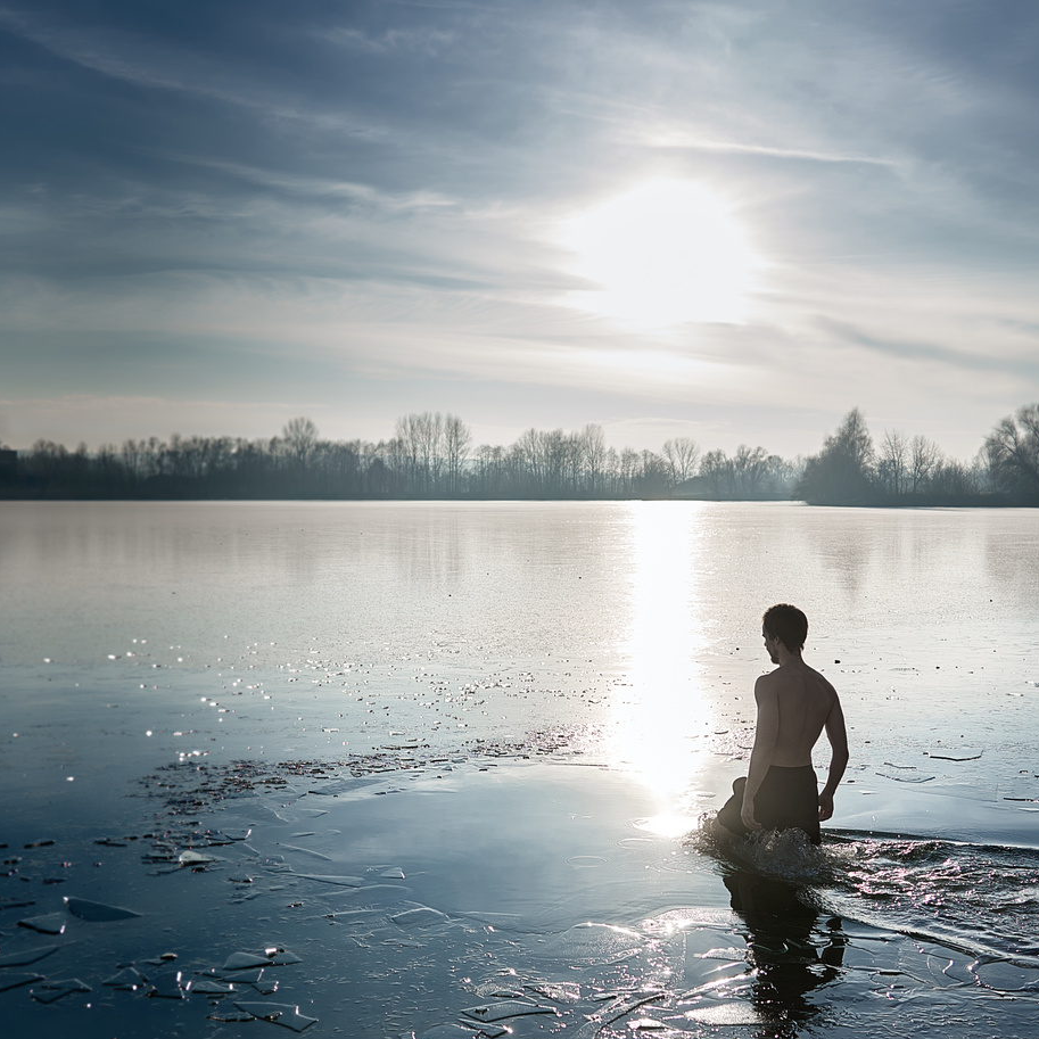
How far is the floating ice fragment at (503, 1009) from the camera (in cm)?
494.1
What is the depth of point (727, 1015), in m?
4.895
